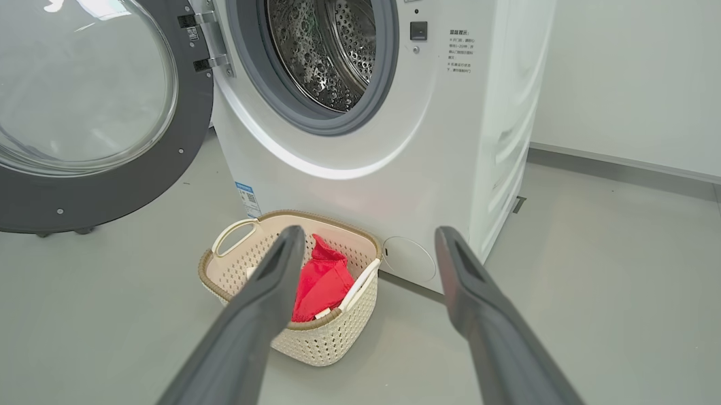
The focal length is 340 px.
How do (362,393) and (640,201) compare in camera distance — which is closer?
(362,393)

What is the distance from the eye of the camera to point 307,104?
59.8 centimetres

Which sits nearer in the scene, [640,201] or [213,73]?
[213,73]

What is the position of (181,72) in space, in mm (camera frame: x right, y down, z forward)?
(-298, -216, 569)

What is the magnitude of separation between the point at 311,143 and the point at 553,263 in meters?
0.548

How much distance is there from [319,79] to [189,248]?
1.836ft

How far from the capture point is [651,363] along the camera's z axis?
0.484m

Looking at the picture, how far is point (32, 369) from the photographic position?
55.7 cm

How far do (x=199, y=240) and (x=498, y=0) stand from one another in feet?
2.695

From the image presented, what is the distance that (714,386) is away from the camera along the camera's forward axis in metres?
0.442

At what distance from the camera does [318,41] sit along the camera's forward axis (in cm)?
55.4

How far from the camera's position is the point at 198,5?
586mm

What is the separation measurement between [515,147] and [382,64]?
0.349m

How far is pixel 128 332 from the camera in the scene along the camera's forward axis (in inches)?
24.38

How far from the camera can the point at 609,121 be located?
2.741 feet

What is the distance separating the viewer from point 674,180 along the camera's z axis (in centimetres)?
89.0

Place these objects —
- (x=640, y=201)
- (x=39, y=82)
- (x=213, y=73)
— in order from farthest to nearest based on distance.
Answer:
(x=640, y=201), (x=213, y=73), (x=39, y=82)

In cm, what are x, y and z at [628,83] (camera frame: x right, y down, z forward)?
(60.7, -27.0, 77.4)

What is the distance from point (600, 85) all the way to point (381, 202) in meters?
0.642

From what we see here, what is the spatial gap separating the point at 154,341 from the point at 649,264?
3.227 ft

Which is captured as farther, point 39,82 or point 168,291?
point 168,291

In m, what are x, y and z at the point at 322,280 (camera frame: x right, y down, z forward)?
(-0.067, 0.135, 0.569)

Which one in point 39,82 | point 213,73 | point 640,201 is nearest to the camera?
point 39,82
